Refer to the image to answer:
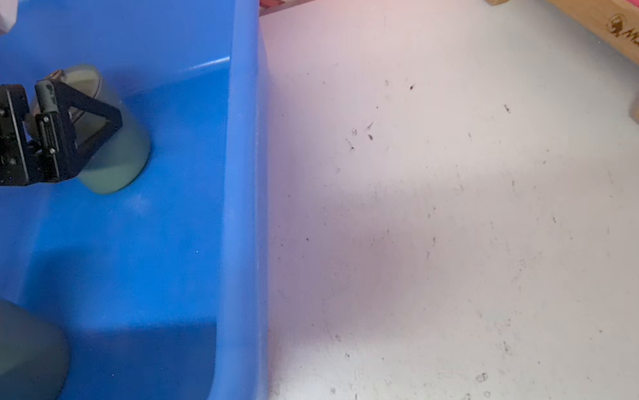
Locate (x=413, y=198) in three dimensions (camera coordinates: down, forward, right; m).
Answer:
(0.000, 0.335, 0.064)

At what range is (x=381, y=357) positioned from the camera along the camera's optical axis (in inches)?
11.14

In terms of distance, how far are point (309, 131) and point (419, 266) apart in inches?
5.80

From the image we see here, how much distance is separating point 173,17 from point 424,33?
23.7 cm

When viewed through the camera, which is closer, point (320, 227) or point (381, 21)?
point (320, 227)

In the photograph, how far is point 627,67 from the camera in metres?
0.355

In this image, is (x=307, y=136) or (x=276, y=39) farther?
(x=276, y=39)

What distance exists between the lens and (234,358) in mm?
174

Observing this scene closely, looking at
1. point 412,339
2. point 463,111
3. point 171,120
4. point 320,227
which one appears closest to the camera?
point 412,339

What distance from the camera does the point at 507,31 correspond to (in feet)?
1.300

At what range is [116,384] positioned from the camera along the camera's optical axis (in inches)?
11.91

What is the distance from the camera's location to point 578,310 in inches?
10.99

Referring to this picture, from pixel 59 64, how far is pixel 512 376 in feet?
1.609

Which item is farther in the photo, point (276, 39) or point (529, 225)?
point (276, 39)

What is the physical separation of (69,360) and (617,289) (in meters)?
0.372

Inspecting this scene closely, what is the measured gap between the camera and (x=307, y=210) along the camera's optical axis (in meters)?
0.348

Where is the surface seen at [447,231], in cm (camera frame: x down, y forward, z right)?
(2.1, 31.8, 8.3)

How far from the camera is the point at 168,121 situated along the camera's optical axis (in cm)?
43.5

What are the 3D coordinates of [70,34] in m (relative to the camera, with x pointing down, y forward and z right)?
(-0.162, 0.420, -0.260)

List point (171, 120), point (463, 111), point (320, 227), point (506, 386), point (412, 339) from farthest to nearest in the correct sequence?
point (171, 120) → point (463, 111) → point (320, 227) → point (412, 339) → point (506, 386)

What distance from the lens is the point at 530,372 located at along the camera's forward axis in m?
0.267

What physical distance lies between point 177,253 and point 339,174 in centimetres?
14.8

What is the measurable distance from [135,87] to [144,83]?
0.041 ft
